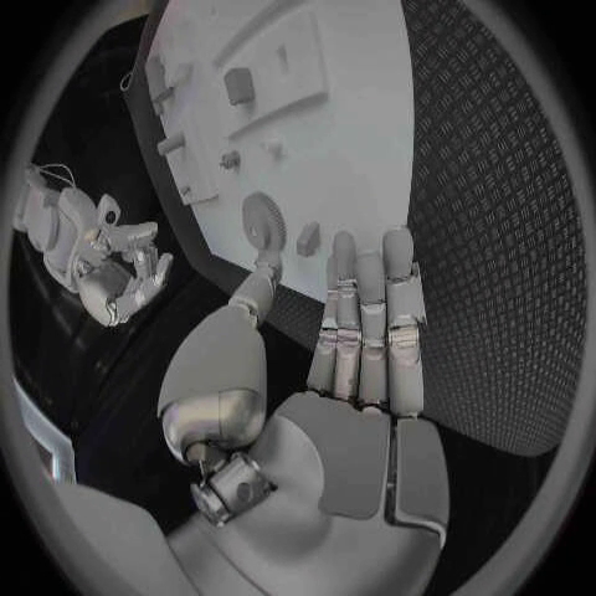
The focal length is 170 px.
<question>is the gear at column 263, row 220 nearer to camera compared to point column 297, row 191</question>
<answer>No</answer>
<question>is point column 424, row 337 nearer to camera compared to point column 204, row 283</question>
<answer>Yes</answer>
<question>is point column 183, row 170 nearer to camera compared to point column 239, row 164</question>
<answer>No</answer>
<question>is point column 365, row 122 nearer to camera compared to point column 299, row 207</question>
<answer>Yes</answer>
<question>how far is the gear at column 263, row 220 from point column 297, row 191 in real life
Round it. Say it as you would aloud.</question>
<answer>Four centimetres</answer>
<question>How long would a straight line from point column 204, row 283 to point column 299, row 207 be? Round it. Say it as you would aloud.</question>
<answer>One hundred twenty-two centimetres</answer>
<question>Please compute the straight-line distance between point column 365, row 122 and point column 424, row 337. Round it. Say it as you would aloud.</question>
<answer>Fifteen centimetres</answer>
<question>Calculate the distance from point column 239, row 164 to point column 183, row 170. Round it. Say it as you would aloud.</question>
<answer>Fourteen centimetres</answer>
